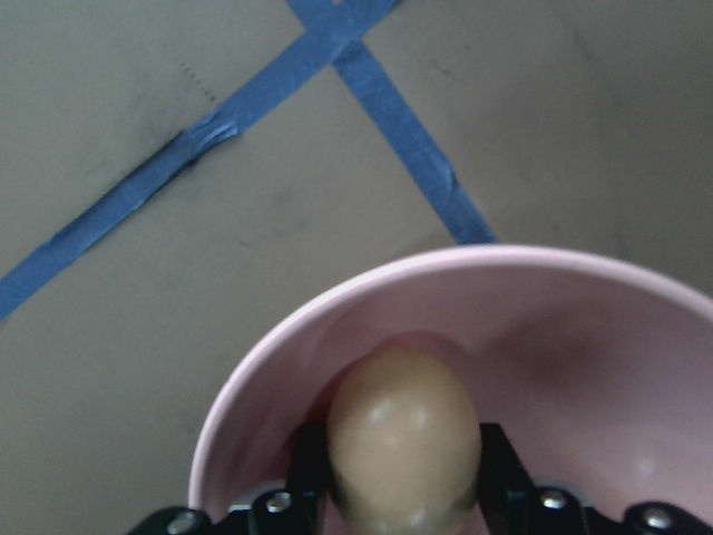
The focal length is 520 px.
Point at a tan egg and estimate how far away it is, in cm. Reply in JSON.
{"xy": [402, 420], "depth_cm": 13.0}
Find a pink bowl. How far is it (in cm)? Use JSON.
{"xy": [583, 351], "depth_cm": 13.8}
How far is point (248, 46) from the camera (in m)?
0.141
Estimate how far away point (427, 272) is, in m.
0.091
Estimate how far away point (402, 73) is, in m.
0.138
